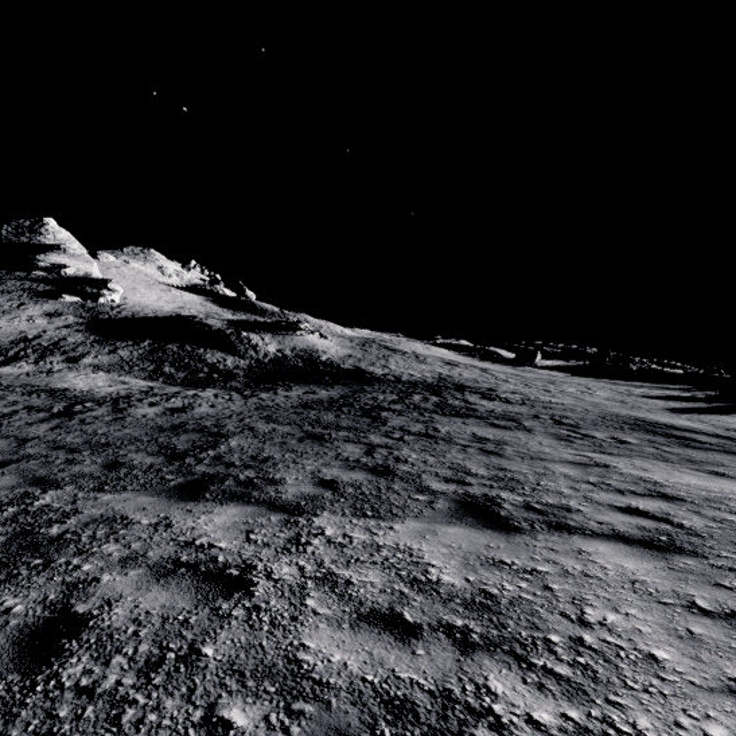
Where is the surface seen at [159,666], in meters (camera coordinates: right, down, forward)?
(-1.09, 1.57, 2.29)

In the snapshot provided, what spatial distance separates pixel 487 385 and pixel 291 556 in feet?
83.2

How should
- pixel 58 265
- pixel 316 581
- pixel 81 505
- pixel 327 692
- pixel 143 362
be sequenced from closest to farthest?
1. pixel 327 692
2. pixel 316 581
3. pixel 81 505
4. pixel 143 362
5. pixel 58 265

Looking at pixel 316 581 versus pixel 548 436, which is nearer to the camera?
pixel 316 581

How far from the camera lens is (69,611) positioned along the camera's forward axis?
2.93m

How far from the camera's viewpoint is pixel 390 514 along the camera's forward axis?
17.1 ft

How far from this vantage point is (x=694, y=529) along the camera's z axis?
462 centimetres

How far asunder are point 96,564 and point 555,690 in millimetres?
3618

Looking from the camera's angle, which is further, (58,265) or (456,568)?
(58,265)

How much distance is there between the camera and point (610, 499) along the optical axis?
576cm

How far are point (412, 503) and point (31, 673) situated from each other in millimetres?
4039

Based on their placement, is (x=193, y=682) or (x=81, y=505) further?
(x=81, y=505)

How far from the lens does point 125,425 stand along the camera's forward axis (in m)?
11.9

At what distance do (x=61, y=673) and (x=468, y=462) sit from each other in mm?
6791

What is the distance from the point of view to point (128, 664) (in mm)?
2327

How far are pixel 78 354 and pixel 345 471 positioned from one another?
100 ft

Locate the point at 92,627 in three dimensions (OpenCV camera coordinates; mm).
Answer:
(-1698, 1610, 2712)

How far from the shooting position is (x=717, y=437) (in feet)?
43.6

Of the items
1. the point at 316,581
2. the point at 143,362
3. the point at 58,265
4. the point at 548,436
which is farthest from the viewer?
the point at 58,265

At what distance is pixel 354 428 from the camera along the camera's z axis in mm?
12003

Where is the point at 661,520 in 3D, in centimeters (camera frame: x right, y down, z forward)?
(348, 181, 494)

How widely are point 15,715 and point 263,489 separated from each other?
14.5ft

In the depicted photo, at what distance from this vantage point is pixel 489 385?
27.8 meters
